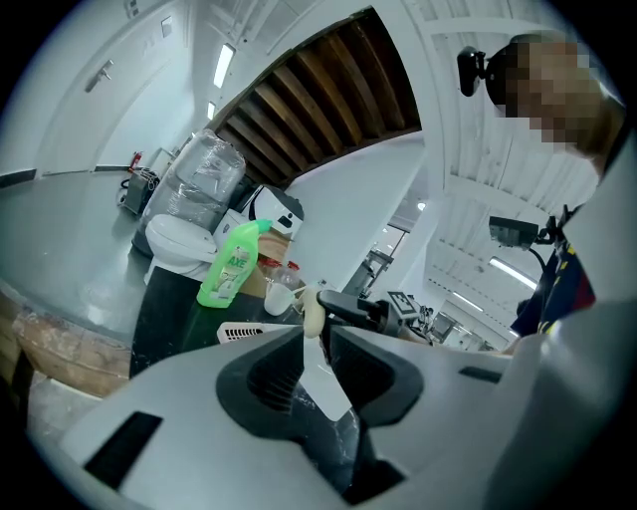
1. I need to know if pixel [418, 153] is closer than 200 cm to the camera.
Yes.
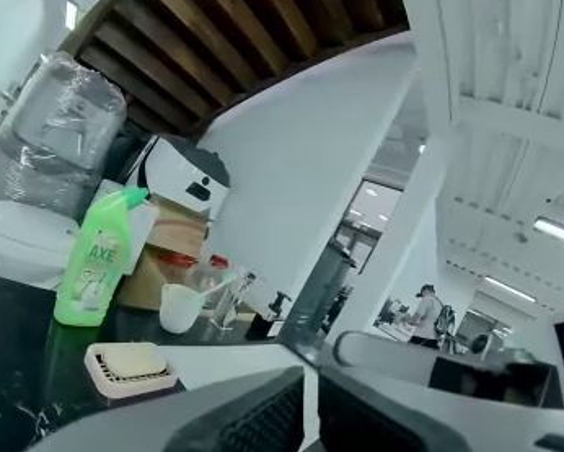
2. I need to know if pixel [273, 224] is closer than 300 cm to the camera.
Yes.
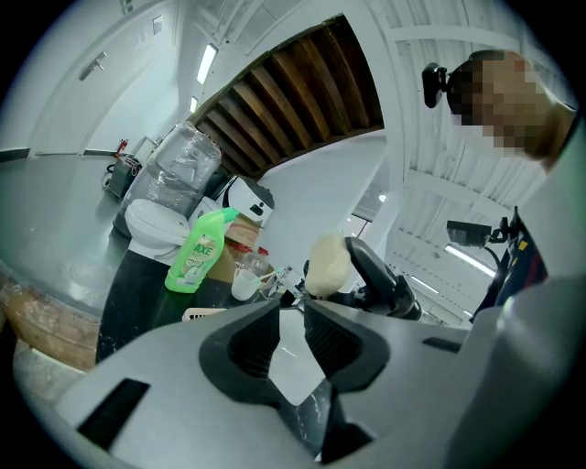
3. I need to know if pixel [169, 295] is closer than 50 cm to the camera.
Yes.
